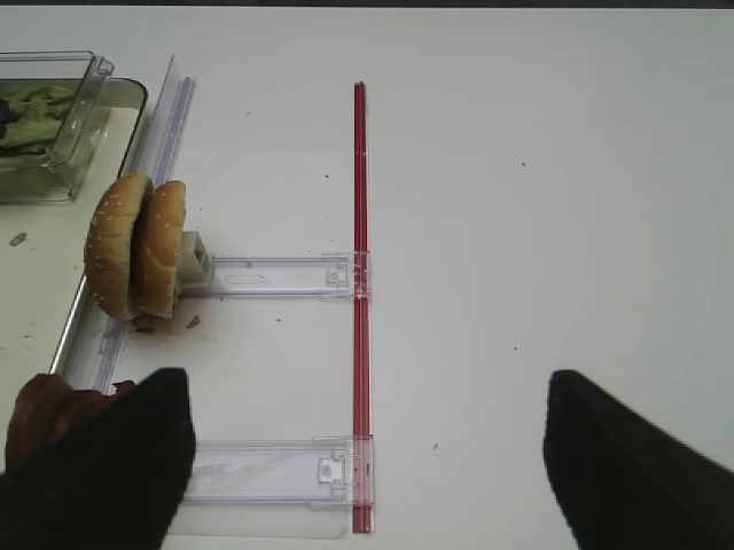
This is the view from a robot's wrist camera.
Q1. camera image wise should i go up or down to be aiming at the red strip @ (362, 430)
Tell me briefly.
A1. Down, in the image.

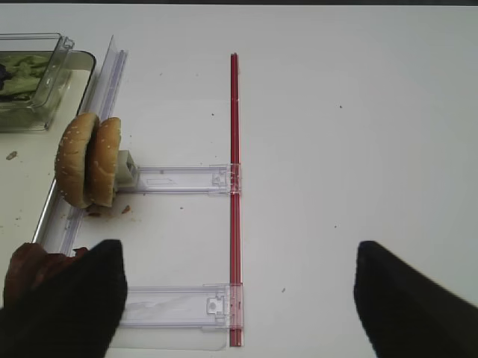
Q2. camera image wise should i go up or down to be aiming at the red strip @ (236, 333)
Tell me briefly.
A2. Down, in the image.

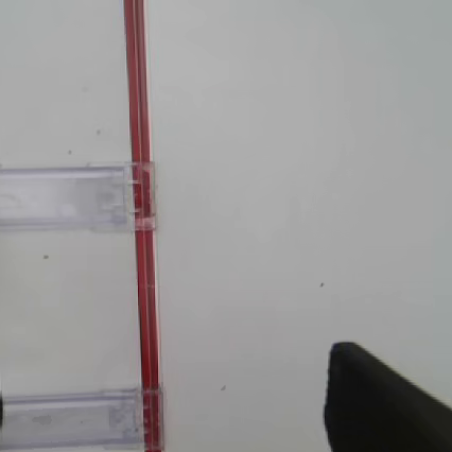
Q3. camera image wise should i go up or down to be aiming at the red strip @ (141, 143)
Tell me briefly.
A3. Up, in the image.

